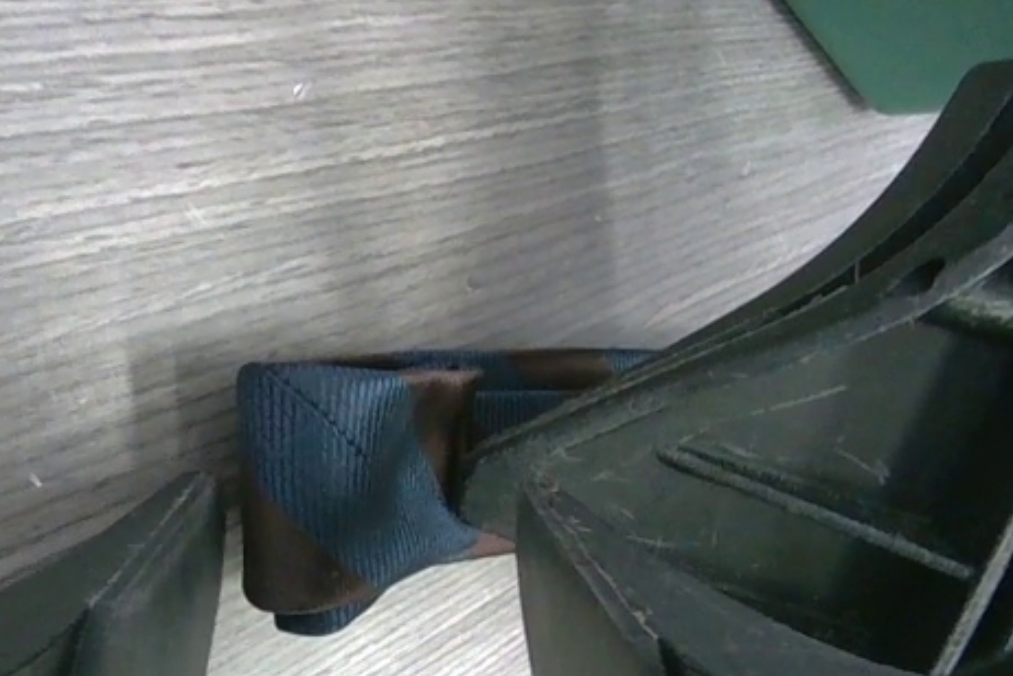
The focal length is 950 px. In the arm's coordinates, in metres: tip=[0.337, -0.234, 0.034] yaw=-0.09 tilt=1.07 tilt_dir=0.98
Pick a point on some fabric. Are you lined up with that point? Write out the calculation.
Fabric: at (358, 426)
Going straight down, the gripper lands at: (361, 496)
Gap right in the image ≈ -0.003 m
Gap up in the image ≈ 0.011 m
Image right, in the arm's axes = (cos(yaw), sin(yaw)) = (cos(-0.09), sin(-0.09)) = (0.996, -0.090)
Image up, in the arm's axes = (-sin(yaw), cos(yaw)) = (0.090, 0.996)
Move = gap right × image right + gap up × image up = -0.003 × (0.996, -0.090) + 0.011 × (0.090, 0.996) = (-0.002, 0.011) m
Target = tip + move = (0.337, -0.234) + (-0.002, 0.011) = (0.335, -0.223) m
Length of the move = √((-0.002)² + 0.011²) = 0.011 m
Lined up (within 0.02 m)? 0.011 < 0.02, so yes
